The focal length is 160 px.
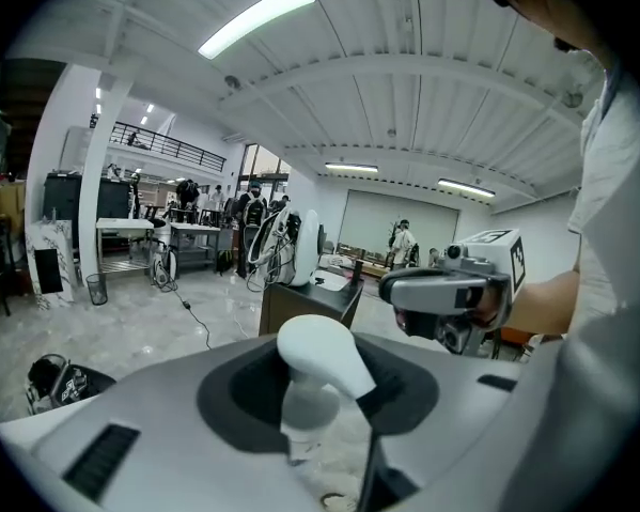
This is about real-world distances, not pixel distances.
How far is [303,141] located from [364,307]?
11.713ft

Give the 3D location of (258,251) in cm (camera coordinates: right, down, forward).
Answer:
(-32.7, -2.3, 81.5)

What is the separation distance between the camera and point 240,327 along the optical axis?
1.445 meters

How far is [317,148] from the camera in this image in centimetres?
329.2

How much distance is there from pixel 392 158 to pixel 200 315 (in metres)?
3.886

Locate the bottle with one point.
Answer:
[318, 357]

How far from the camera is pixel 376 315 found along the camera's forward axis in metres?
2.349

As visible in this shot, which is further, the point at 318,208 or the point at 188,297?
the point at 318,208

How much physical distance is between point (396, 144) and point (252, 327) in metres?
3.604

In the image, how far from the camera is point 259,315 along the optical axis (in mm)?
1725

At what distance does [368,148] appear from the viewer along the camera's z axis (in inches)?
112.32

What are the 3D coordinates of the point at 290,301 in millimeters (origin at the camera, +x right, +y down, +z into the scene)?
(-151, 235, 794)

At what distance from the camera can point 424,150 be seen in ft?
7.590

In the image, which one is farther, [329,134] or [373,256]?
[373,256]

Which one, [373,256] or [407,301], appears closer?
[407,301]

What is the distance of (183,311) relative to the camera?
134.6cm

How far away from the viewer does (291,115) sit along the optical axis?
7.294ft

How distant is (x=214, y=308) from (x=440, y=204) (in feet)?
18.565
